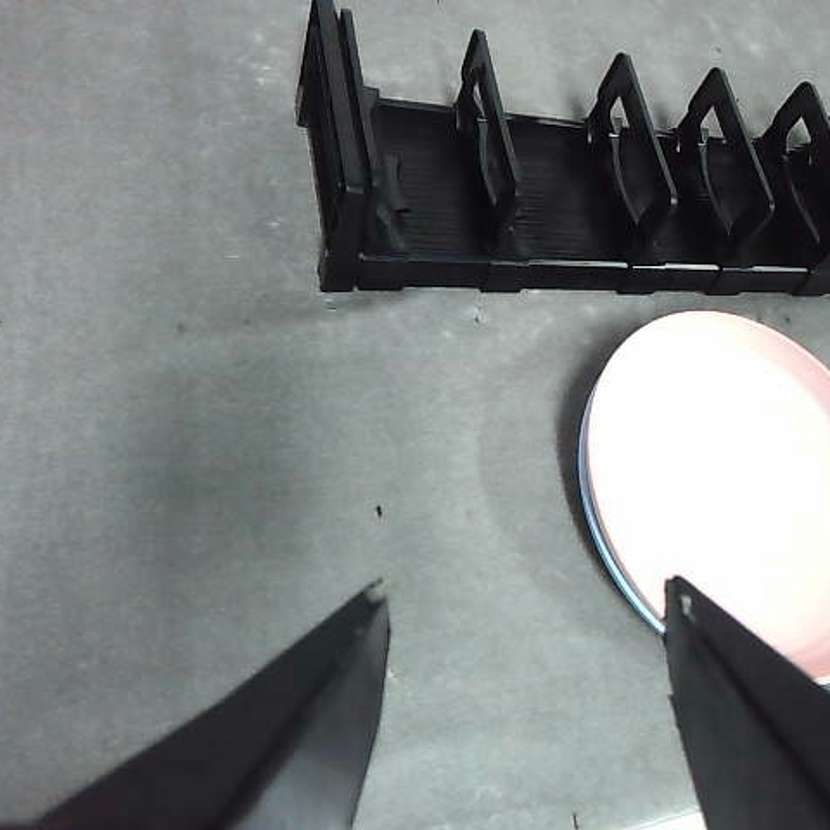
the rack at (619, 191) lateral side relative to the gripper ... Right
Gripper-view vertical move to the rack at (619, 191) ... Up
the rack at (619, 191) approach depth from the jaw tips ... 0.37 meters
